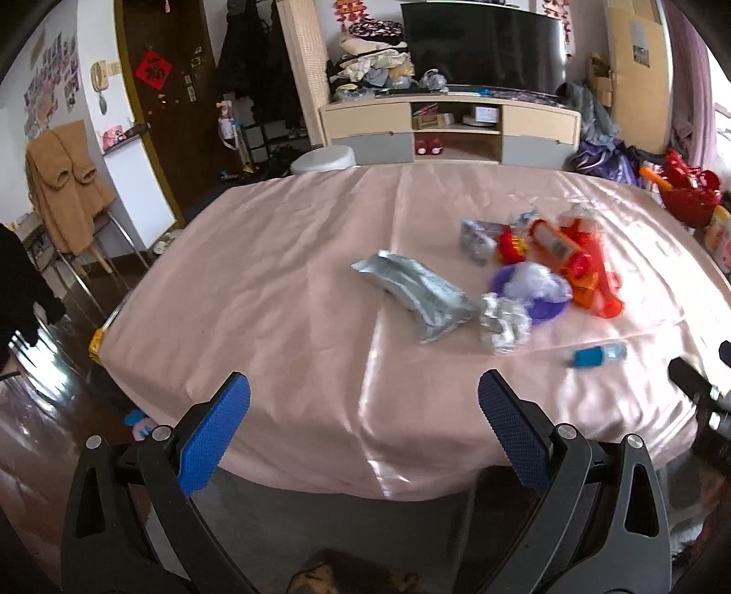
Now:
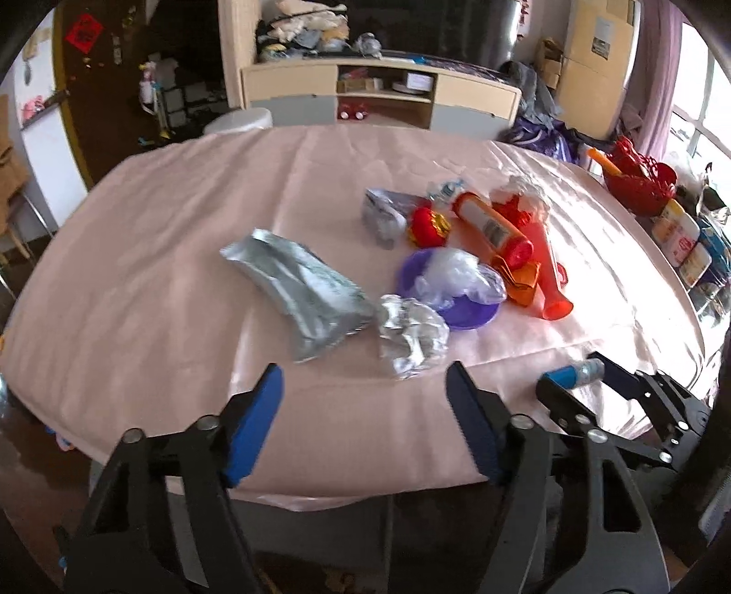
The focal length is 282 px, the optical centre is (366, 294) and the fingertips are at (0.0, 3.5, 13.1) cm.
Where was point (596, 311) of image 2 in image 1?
[647, 311]
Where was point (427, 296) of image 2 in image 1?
[513, 298]
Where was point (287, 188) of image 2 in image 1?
[395, 219]
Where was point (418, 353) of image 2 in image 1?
[510, 332]
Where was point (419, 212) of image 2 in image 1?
[503, 236]
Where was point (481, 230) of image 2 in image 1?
[550, 248]
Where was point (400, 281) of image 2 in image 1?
[493, 287]
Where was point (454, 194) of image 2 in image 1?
[529, 222]
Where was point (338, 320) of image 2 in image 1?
[451, 313]
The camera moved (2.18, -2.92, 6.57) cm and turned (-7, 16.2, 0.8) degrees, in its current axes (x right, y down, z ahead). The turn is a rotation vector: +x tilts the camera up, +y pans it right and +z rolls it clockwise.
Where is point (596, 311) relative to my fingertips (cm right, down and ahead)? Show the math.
Same point in image 1: (647, 311)
Lens distortion: too large to triangulate
Depth ≈ 20.5 cm
Right of the camera ≈ 22.3 cm
Down from the camera ≈ 1.7 cm
From the fingertips = (right, down, depth) - fingertips = (22.3, 1.7, 20.5) - (0.0, 3.5, 13.1) = (22.3, -1.8, 7.4) cm
Is that point where the fingertips would close? no
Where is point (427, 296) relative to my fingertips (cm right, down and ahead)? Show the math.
Same point in image 1: (513, 298)
Lens distortion: noticeable, but triangulation still works here
Without the rotation = (513, 298) rotated by (7, -16.2, -0.8) degrees = (423, 263)
Parallax in y = 263 - 296 = -33 px
Pixels from centre = 263 - 294 = -31 px
Depth = (focal length * move down - pixels from centre * move ahead) / parallax = (282 * (-2.92) - (-31) * 6.57) / (-33) = (-823.44 - (-203.67)) / (-33) = -619.77 / (-33) = 18.8 cm
Right of the camera = (x - centre x) * depth / focal length = (427 - 366) * 18.8 / 282 = 4.1 cm
Down from the camera = (y - centre y) * depth / focal length = (296 - 294) * 18.8 / 282 = 0.1 cm
From the fingertips = (right, down, depth) - fingertips = (4.1, 0.1, 18.8) - (0.0, 3.5, 13.1) = (4.1, -3.4, 5.7) cm
Is that point where the fingertips would close? no
